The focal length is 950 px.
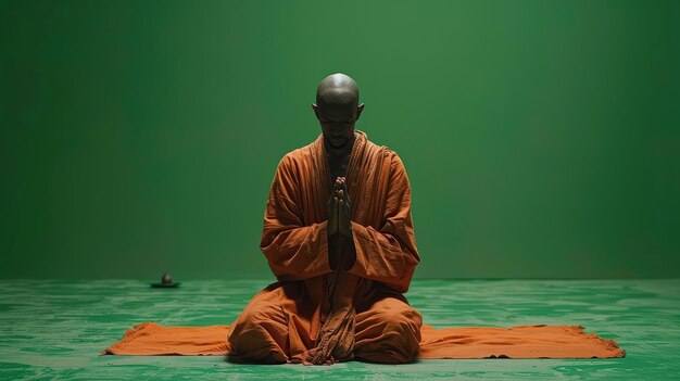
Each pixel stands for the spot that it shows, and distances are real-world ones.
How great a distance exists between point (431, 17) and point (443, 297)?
266cm

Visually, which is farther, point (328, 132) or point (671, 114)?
point (671, 114)

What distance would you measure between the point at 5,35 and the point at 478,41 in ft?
13.1

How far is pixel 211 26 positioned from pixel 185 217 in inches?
64.0

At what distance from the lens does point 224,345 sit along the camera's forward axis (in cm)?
423

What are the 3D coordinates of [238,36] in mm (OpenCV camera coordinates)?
(-855, -1298, 7973)

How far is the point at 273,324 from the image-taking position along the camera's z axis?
3.91m

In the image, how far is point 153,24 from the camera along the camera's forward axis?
7984mm

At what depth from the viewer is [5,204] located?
7977 mm

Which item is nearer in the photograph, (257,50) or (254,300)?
(254,300)

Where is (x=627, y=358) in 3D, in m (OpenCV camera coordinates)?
(1.21, 0.71, 3.98)

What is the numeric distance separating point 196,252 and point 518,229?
8.85 ft

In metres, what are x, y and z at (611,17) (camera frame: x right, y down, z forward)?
(2.28, -1.45, 7.96)

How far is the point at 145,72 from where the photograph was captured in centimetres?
796

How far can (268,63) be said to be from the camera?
7.98m

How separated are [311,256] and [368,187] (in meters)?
0.41

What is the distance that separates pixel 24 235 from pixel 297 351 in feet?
15.4

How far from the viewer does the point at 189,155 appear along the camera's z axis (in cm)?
796

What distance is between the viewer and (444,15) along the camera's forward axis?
799 centimetres

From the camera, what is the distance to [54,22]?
803cm

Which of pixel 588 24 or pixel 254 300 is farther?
pixel 588 24
